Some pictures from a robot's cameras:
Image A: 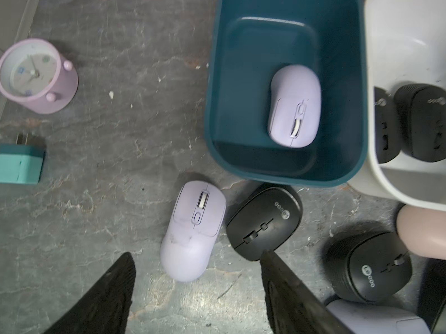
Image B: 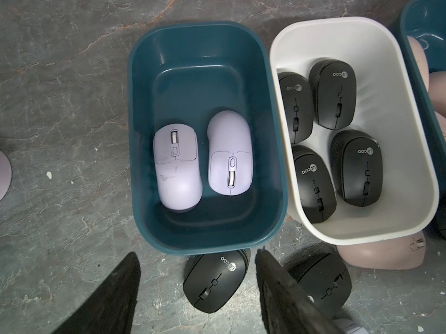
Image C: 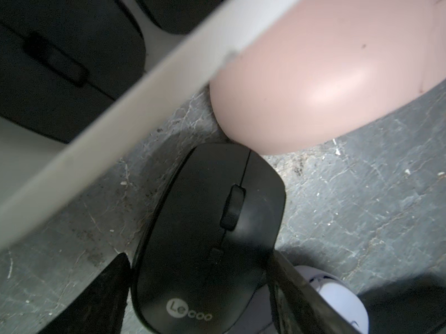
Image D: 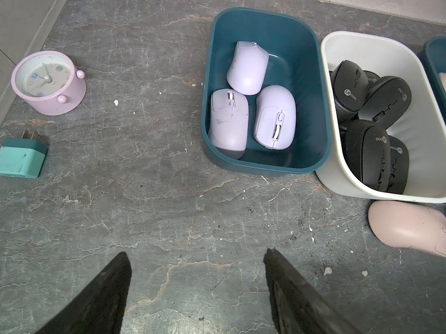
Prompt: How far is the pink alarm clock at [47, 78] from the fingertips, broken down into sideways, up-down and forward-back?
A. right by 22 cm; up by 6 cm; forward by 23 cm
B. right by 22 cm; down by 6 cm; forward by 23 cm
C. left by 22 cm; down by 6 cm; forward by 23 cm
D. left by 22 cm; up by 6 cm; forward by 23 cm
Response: D

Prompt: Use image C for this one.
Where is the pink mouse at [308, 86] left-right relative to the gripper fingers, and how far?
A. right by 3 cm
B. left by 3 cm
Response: A

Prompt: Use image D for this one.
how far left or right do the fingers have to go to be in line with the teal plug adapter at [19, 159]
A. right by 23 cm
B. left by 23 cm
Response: B

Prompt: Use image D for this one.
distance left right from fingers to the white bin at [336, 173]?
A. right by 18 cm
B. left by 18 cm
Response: A

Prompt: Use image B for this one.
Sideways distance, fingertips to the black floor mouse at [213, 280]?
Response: Right by 2 cm.

